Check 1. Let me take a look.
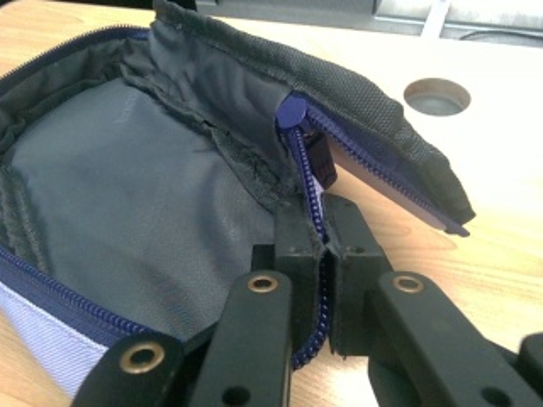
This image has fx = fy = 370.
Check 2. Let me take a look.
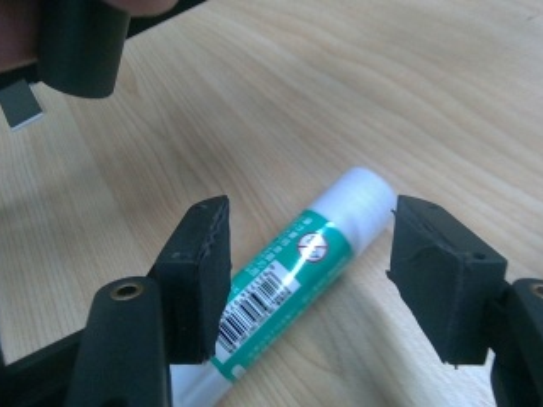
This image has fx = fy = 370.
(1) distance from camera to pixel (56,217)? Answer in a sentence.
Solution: Seen from the camera, pixel (56,217) lies at a depth of 7.0 inches.
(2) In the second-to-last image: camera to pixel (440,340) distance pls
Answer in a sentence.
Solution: Seen from the camera, pixel (440,340) lies at a depth of 2.2 inches.
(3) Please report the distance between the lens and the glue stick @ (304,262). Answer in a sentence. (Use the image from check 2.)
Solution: Looking through the camera, the glue stick @ (304,262) is about 4.6 inches away.
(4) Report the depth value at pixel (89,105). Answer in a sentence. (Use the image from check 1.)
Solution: The distance from the camera to pixel (89,105) is 9.1 inches.
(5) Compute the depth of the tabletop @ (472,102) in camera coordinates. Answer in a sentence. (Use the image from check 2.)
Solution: Along the camera's viewing axis, the tabletop @ (472,102) is 6.9 inches out.
